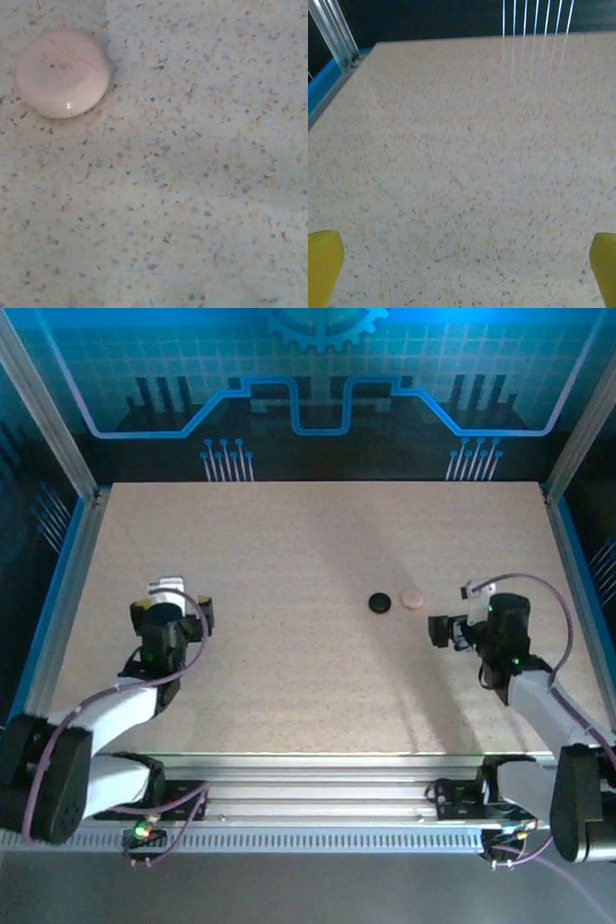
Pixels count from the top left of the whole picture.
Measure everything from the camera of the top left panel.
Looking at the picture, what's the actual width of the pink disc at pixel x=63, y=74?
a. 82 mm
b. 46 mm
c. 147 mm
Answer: b. 46 mm
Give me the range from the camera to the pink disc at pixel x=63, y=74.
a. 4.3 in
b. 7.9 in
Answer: b. 7.9 in
